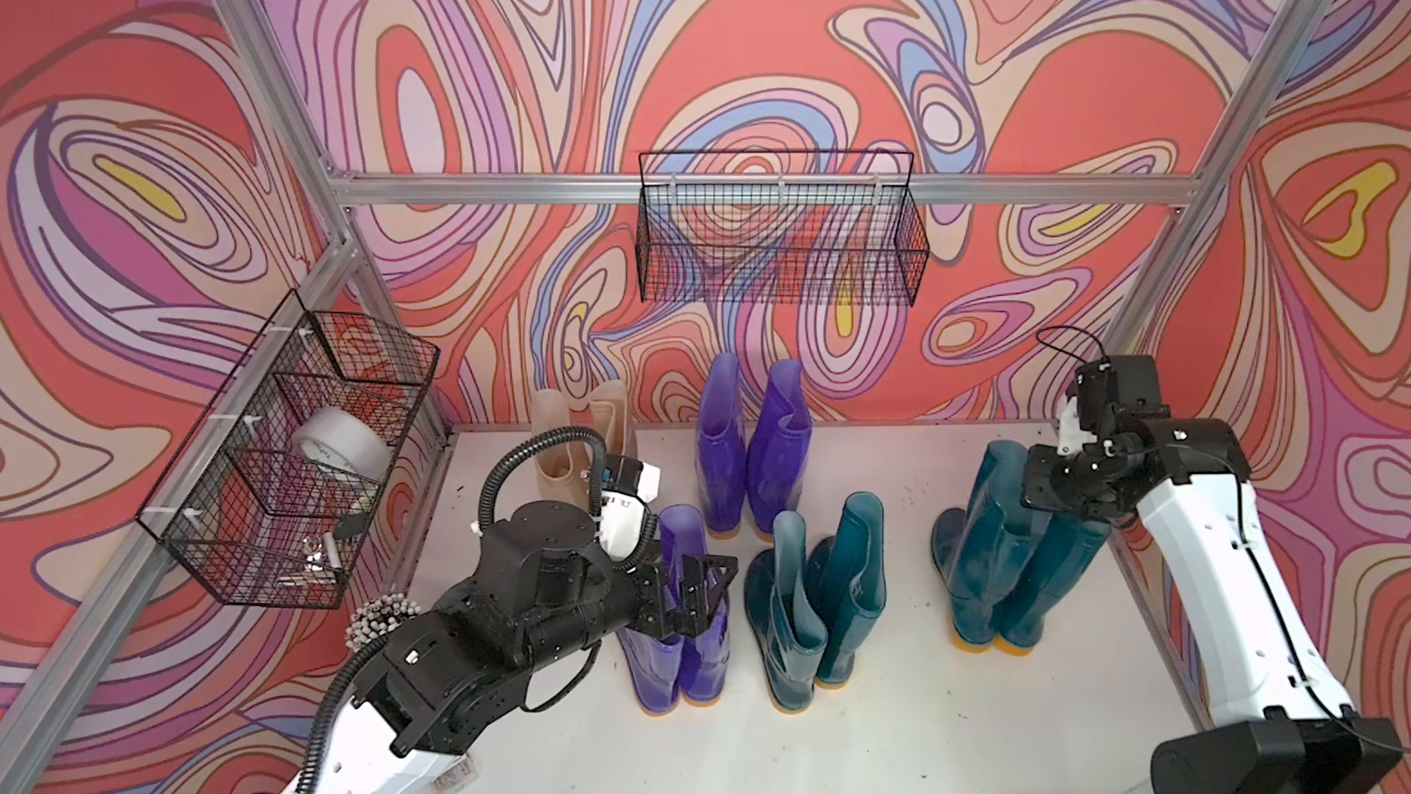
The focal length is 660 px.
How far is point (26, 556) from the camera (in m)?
0.53
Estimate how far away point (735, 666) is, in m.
0.94
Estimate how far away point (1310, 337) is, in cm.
75.6
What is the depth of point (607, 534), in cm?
53.9
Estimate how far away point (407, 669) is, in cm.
42.0
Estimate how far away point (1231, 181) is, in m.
0.88
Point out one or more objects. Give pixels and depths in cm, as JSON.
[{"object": "back thin purple rain boot", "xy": [720, 435], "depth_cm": 85.4}, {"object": "white tape roll", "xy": [342, 439], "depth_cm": 75.2}]
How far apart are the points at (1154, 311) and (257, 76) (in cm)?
126.6
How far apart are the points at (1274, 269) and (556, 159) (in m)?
0.92
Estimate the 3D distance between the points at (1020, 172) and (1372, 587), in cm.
64.5
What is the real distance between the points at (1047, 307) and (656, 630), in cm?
90.0
